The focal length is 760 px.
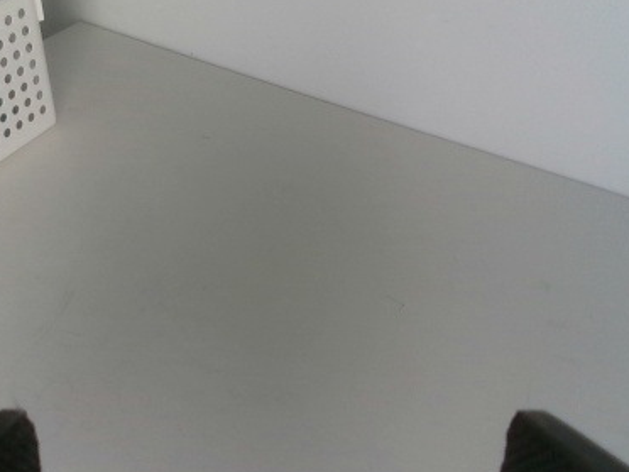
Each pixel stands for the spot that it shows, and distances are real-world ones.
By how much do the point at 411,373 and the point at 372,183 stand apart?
21.4 cm

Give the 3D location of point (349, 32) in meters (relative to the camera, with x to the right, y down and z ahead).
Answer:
(0.031, -0.187, 0.724)

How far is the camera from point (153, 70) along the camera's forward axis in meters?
0.838

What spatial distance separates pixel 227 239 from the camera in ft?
2.003

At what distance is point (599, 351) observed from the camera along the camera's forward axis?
1.722ft

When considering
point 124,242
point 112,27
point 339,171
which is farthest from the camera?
point 112,27

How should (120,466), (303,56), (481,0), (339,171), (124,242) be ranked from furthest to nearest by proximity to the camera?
(303,56) → (339,171) → (481,0) → (124,242) → (120,466)

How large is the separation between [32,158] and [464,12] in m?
0.404

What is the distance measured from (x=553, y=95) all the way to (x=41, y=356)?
456 mm

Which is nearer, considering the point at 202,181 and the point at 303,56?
the point at 202,181

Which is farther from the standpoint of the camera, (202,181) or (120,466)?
(202,181)

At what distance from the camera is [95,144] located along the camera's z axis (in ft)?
2.360

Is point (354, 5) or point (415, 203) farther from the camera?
point (354, 5)

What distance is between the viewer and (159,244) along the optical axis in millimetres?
603

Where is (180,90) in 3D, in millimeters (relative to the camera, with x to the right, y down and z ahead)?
(-142, -154, 802)

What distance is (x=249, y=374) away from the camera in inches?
19.69

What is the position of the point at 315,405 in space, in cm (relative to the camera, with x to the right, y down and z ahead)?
(0.1, 10.7, 48.2)

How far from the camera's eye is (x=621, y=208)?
2.123 ft

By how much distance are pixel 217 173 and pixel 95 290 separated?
17.4 centimetres

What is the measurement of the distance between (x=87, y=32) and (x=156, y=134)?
0.266m

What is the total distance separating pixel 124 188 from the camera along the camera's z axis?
66.2 centimetres

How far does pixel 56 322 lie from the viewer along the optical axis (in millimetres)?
531
